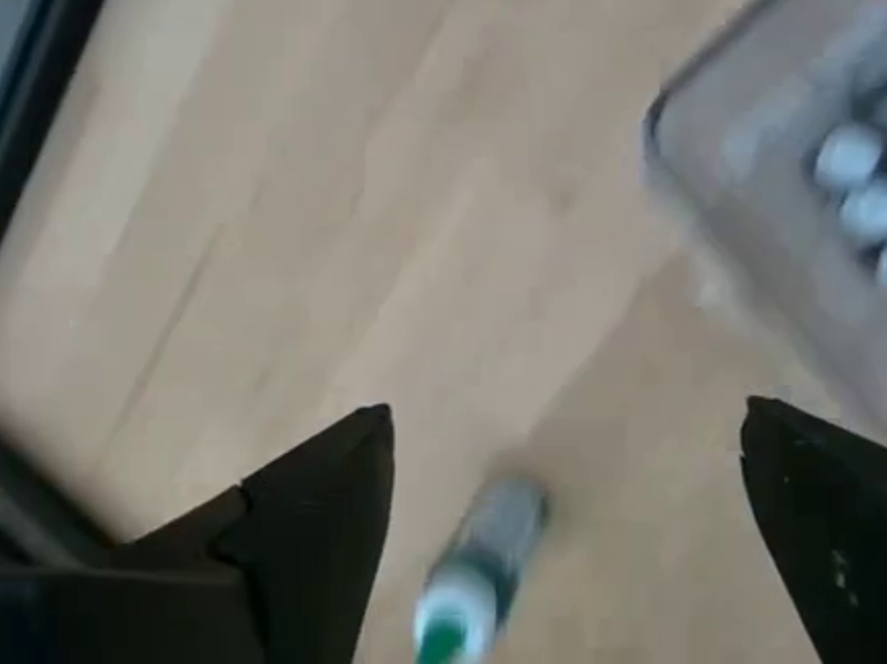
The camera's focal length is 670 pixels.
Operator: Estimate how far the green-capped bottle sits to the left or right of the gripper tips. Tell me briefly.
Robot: Maybe 2.1 cm left.
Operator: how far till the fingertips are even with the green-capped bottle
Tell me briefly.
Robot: Estimated 8.8 cm.
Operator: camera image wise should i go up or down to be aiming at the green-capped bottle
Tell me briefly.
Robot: Should be down.
